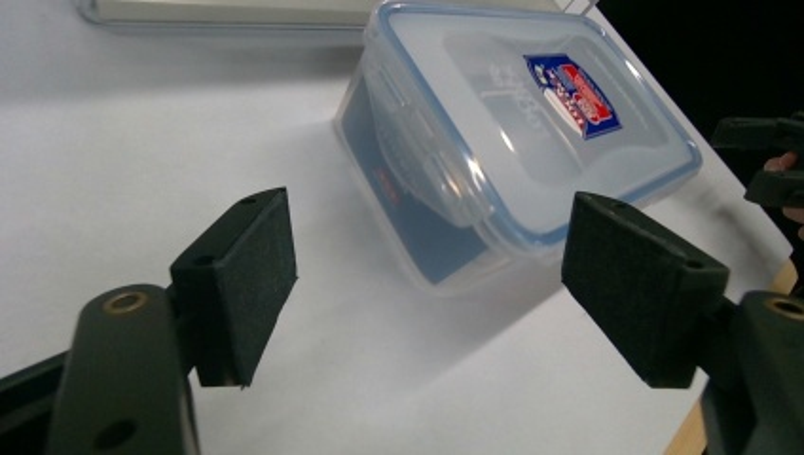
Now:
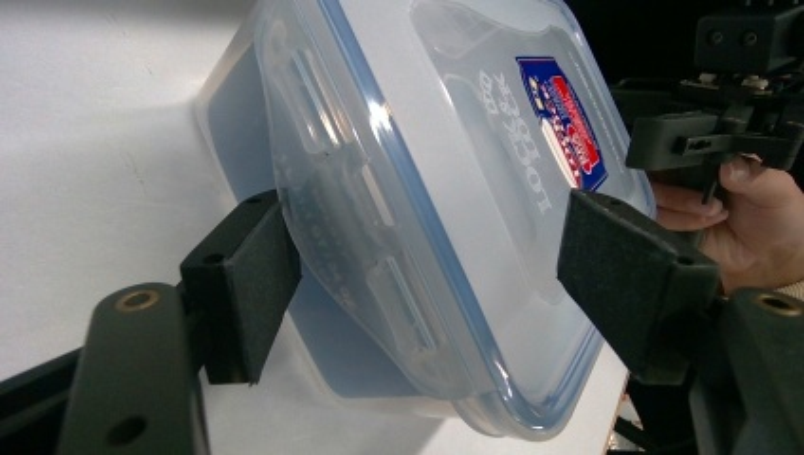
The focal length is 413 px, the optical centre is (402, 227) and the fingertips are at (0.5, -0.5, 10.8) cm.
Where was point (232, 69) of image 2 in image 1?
[354, 92]
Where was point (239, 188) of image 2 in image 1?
[362, 162]
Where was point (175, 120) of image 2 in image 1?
[324, 129]
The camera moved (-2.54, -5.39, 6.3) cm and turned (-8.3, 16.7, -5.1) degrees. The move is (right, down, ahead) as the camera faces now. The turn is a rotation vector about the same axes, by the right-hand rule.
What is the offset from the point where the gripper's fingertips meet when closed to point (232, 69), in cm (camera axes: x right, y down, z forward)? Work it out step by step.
In image 1: (354, 92)
Lens distortion: small
Corrected for the turn = (354, 92) rotated by (8.3, -16.7, 5.1) degrees = (234, -3)
Parallax in y = -3 − 69 = -72 px
Pixels from centre = -3 − 227 = -230 px
Depth = (focal length × move down − pixels from centre × move ahead) / parallax = (413 × (-5.39) − (-230) × 6.3) / (-72) = (-2226.07 − (-1449)) / (-72) = -777.07 / (-72) = 10.8 cm
Right of the camera = (x − centre x) × depth / focal length = (232 − 402) × 10.8 / 413 = -4.4 cm
Down from the camera = (y − centre y) × depth / focal length = (69 − 227) × 10.8 / 413 = -4.1 cm
From the fingertips = (right, down, depth) − fingertips = (-4.4, -4.1, 10.8) − (0.5, -0.5, 10.8) = (-4.9, -3.6, 0.0) cm
Between the fingers? no
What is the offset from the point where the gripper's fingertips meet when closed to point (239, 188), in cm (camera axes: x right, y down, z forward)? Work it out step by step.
In image 1: (362, 162)
Lens distortion: small
Corrected for the turn = (362, 162) rotated by (8.3, -16.7, 5.1) degrees = (239, 82)
Parallax in y = 82 − 188 = -106 px
Pixels from centre = 82 − 227 = -145 px
Depth = (focal length × move down − pixels from centre × move ahead) / parallax = (413 × (-5.39) − (-145) × 6.3) / (-106) = (-2226.07 − (-913.5)) / (-106) = -1312.57 / (-106) = 12.4 cm
Right of the camera = (x − centre x) × depth / focal length = (239 − 402) × 12.4 / 413 = -4.9 cm
Down from the camera = (y − centre y) × depth / focal length = (188 − 227) × 12.4 / 413 = -1.2 cm
From the fingertips = (right, down, depth) − fingertips = (-4.9, -1.2, 12.4) − (0.5, -0.5, 10.8) = (-5.4, -0.7, 1.6) cm
Between the fingers? no
